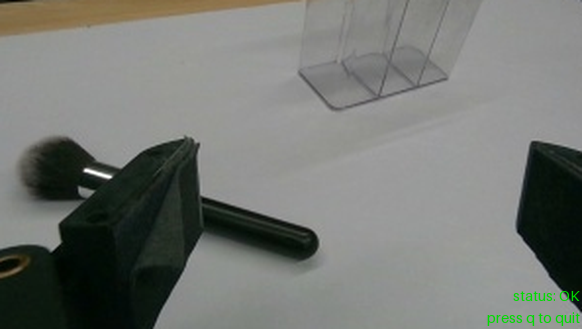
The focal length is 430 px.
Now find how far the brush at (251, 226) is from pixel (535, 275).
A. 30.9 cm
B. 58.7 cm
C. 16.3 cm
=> C.
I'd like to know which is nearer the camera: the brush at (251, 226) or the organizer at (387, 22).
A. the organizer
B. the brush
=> B.
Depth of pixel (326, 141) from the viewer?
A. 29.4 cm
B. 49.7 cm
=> A.
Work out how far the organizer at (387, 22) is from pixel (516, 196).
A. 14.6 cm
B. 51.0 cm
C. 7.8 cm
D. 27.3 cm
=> A.
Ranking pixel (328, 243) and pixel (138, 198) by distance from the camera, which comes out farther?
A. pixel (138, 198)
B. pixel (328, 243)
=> B.
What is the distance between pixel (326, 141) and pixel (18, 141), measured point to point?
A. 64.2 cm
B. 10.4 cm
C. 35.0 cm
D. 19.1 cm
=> D.
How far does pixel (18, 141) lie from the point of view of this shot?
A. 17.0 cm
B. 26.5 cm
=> B.
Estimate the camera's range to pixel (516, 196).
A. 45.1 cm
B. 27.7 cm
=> B.
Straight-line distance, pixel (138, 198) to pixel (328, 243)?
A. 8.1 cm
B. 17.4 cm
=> B.
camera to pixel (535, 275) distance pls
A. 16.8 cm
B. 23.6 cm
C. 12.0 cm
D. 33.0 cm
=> B.
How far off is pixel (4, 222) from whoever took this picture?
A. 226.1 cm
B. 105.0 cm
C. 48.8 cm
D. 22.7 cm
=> D.
